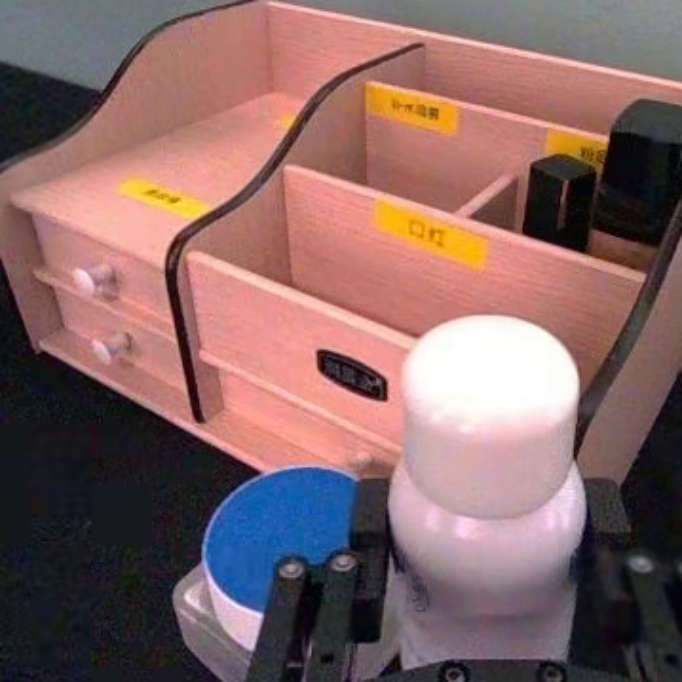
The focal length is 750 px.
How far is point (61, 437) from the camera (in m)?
0.32
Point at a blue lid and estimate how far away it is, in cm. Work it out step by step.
Position in the image: (293, 510)
Edges: (213, 579), (344, 475)
Apparent span = √((344 - 213)² + (579 - 475)²) = 167 px
True span ≈ 4.9 cm
Distance from the camera = focal length × true span / apparent span = 750 × 4.9 / 167 = 22.0 cm
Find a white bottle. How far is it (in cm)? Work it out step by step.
Position in the image: (487, 500)
Edges: (390, 492), (582, 492)
Apparent span = 582 - 390 = 192 px
True span ≈ 3.7 cm
Distance from the camera = focal length × true span / apparent span = 750 × 3.7 / 192 = 14.5 cm
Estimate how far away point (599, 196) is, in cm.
26.8
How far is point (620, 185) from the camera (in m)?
0.26
